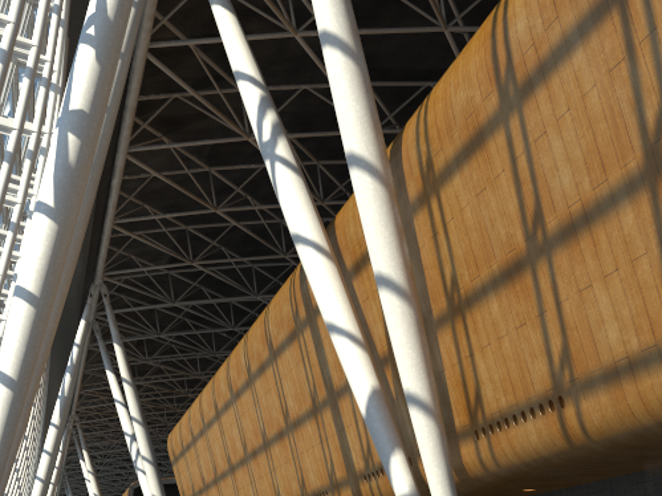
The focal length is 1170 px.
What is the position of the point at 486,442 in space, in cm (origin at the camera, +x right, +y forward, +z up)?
(214, 1592, -264)

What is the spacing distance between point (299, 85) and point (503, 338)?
2351 cm

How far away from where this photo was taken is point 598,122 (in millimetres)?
11996

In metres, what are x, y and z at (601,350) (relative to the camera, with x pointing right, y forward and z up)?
(2.90, 12.64, -1.10)

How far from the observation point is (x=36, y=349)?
50.6 ft

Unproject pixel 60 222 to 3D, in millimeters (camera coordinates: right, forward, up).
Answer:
(-3545, 15551, 331)

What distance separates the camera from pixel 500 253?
14511mm

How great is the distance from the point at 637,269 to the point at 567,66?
2.19 metres

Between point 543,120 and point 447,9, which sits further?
point 447,9

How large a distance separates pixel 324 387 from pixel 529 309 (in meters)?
9.29

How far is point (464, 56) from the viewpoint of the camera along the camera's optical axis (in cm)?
1479

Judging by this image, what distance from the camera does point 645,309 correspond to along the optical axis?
1173 cm

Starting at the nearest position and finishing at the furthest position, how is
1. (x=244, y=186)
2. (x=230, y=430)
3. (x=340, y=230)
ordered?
(x=340, y=230), (x=230, y=430), (x=244, y=186)

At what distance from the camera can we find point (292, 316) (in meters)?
23.9

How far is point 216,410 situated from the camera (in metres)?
33.6

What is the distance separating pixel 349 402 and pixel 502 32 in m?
9.47

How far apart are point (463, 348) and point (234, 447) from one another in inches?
688

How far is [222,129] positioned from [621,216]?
97.7 feet

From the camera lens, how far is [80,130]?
15702 millimetres

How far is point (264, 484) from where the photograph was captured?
1171 inches

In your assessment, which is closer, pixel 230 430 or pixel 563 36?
pixel 563 36

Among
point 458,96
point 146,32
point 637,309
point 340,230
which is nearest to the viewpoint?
point 637,309

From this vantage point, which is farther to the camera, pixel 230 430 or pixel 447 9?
pixel 447 9
